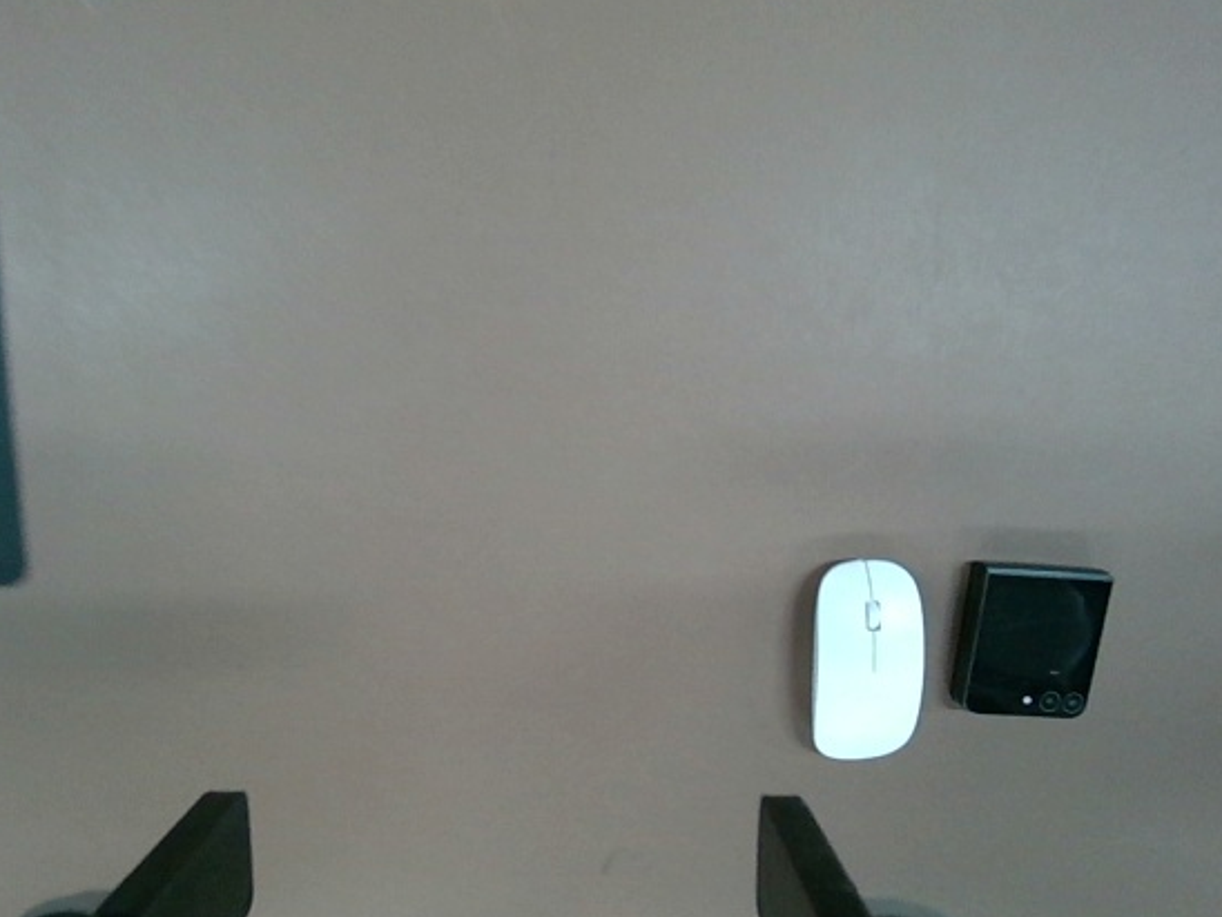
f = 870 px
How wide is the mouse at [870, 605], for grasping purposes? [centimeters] 5.8 cm.
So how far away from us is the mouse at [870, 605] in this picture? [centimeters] 44.7 cm.
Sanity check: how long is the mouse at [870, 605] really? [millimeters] 107 mm.
